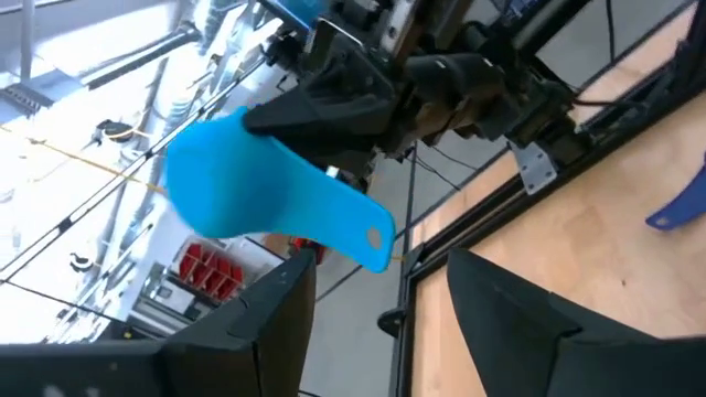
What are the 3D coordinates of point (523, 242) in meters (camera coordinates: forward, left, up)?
(0.526, -0.248, -0.059)

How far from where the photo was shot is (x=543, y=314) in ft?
0.207

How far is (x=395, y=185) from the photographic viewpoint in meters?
3.540

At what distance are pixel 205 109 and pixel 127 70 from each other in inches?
53.50

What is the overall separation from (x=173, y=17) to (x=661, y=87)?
4.461m

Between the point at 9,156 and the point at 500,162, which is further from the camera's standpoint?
the point at 9,156

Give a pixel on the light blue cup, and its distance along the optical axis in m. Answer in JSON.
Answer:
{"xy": [238, 181], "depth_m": 0.177}

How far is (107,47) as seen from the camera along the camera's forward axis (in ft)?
10.433

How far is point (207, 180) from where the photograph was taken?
6.92 inches

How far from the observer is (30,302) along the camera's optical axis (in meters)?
3.260

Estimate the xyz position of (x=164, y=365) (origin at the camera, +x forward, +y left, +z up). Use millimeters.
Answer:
(35, 19, -16)

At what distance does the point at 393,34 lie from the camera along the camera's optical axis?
0.203 meters

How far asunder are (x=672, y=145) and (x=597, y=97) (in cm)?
17.0

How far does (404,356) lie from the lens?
58.3 centimetres

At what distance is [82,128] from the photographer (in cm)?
345.9

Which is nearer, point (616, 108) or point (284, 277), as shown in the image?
point (284, 277)

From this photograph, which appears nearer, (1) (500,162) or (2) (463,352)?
(2) (463,352)

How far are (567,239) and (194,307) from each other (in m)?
5.245
